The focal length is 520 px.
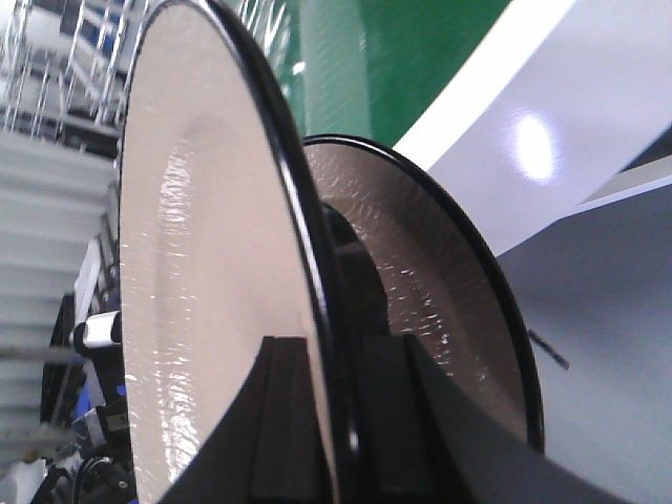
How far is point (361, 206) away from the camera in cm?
24.2

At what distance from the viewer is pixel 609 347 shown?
3.911 feet

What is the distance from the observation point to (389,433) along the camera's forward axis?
81mm

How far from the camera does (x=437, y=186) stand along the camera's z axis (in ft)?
0.73

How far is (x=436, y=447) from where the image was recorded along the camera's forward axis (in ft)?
0.25

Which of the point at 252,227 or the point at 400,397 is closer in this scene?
the point at 400,397

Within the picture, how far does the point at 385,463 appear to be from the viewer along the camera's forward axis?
75mm

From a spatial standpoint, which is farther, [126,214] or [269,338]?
[126,214]

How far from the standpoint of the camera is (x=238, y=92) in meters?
0.14

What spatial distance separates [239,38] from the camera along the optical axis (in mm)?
116

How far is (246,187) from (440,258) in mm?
100

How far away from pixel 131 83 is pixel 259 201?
0.09 metres

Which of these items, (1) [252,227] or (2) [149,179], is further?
(2) [149,179]

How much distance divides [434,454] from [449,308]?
5.90 inches

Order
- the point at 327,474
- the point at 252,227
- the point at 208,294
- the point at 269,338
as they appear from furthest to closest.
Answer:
1. the point at 208,294
2. the point at 252,227
3. the point at 269,338
4. the point at 327,474

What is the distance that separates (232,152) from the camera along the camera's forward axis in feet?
0.52

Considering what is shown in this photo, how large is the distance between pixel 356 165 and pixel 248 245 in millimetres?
86

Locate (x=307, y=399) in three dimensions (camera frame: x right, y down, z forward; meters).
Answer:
(-0.005, 0.028, 0.089)

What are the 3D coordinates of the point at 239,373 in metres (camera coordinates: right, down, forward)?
(-0.034, 0.048, 0.186)

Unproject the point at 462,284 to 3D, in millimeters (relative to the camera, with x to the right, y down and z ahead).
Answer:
(53, 19, 218)

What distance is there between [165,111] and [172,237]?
0.179 ft

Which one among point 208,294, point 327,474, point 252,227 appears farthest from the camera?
point 208,294

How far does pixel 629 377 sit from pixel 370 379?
49.82 inches
